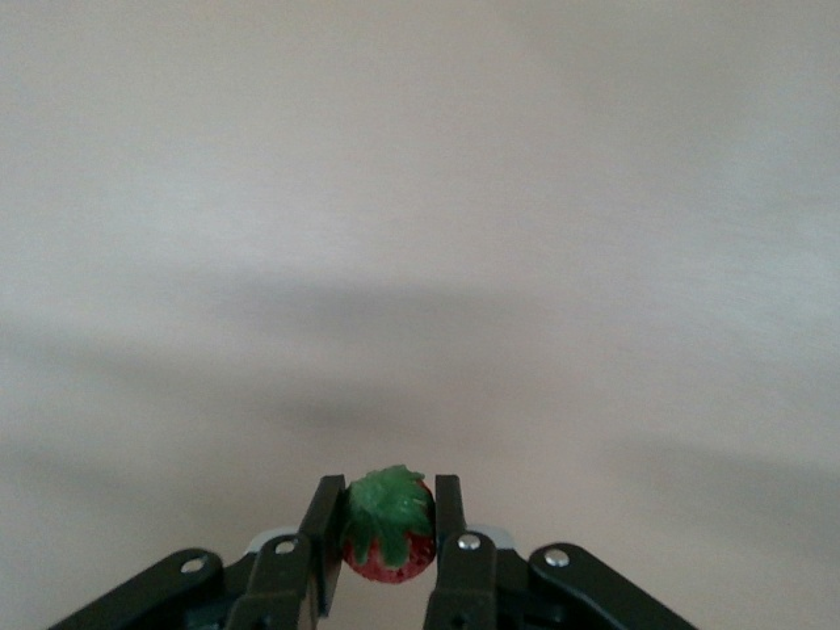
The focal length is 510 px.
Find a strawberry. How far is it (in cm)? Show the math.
Pixel: (389, 505)
Edge pixels: (385, 469), (389, 582)
Apparent size = √((389 − 385)² + (582 − 469)²) = 113 px
Real size ≈ 3.1 cm
Depth = focal length × real size / apparent size = 510 × 3.1 / 113 = 14.0 cm
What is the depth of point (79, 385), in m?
0.398
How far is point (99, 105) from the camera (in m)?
0.381
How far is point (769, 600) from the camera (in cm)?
27.8
